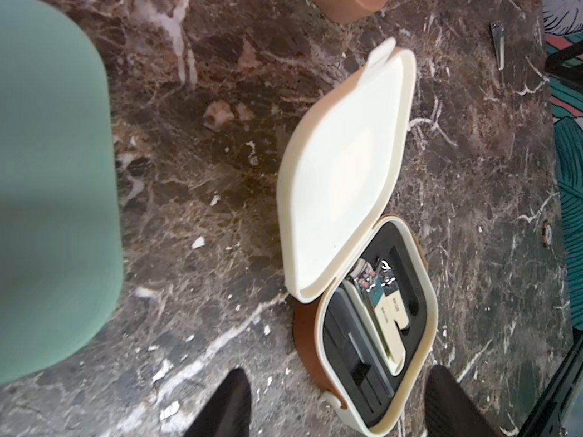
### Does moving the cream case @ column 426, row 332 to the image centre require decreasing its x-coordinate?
Yes

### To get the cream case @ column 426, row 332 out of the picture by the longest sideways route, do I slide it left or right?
Left

